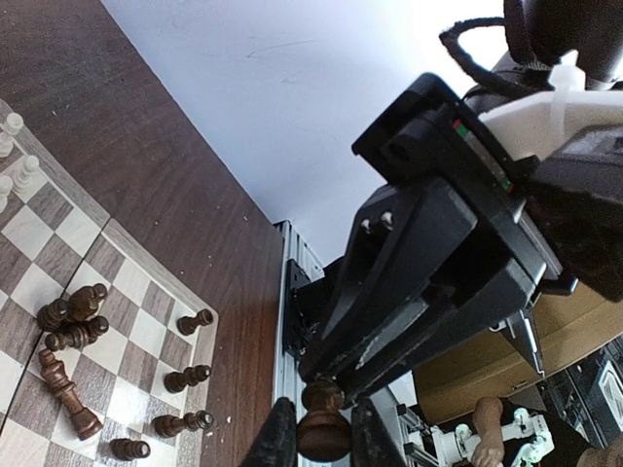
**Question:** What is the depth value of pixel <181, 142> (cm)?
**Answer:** 43.3 cm from the camera.

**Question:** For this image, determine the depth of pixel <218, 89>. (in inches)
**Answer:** I'd estimate 20.5 in.

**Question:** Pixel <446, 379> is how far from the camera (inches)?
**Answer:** 97.0 in.

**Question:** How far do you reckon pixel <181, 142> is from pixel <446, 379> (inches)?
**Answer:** I'd say 107.0 in.

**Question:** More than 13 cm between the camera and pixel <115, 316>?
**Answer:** Yes

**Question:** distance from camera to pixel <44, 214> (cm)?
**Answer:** Its depth is about 17.2 cm.

